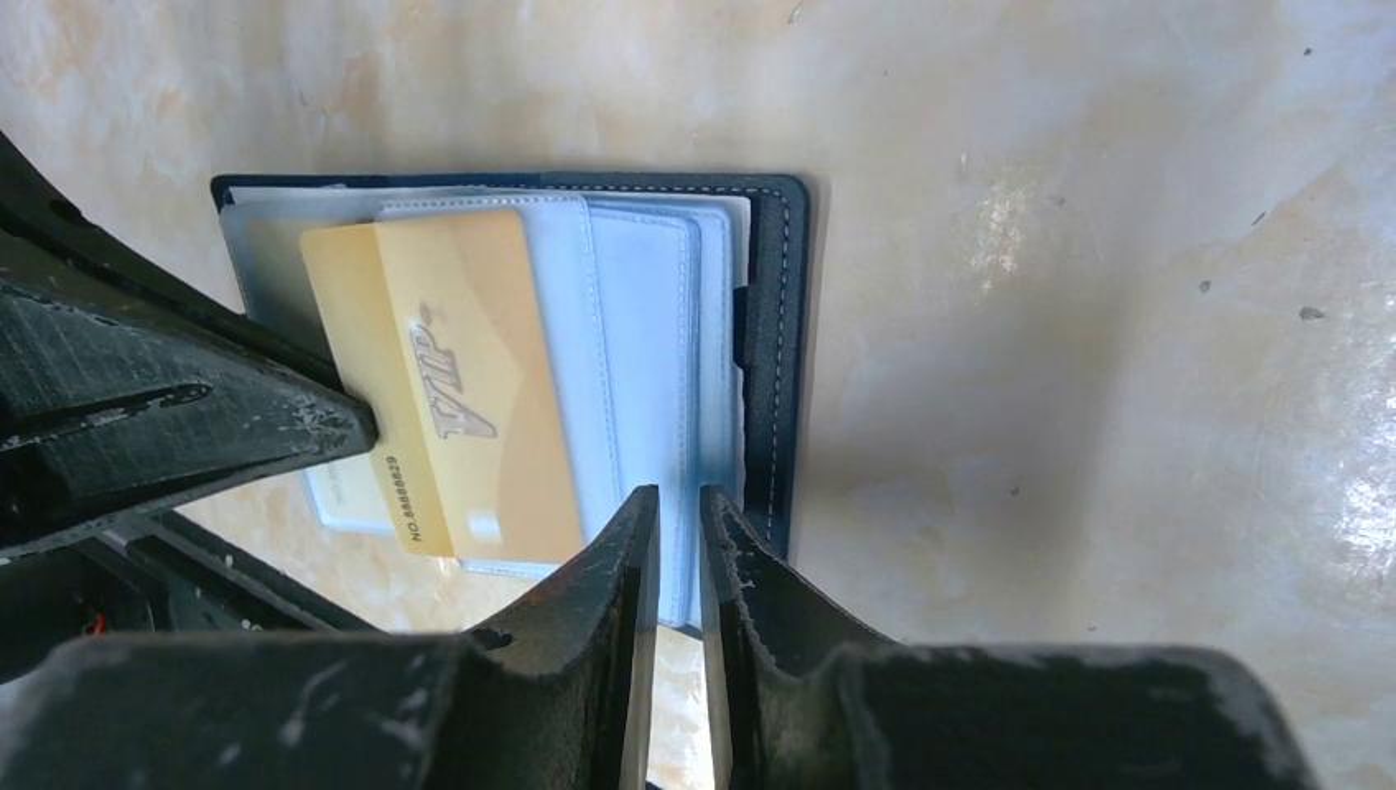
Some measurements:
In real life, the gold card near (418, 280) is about 84mm long.
